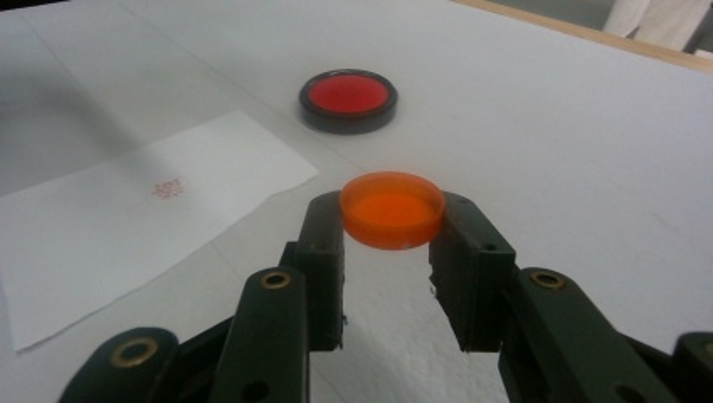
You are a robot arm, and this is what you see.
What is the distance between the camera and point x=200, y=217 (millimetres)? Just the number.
189
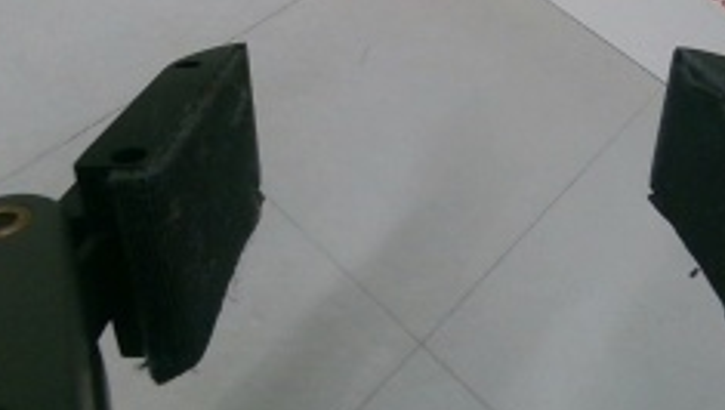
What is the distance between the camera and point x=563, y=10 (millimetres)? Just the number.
194
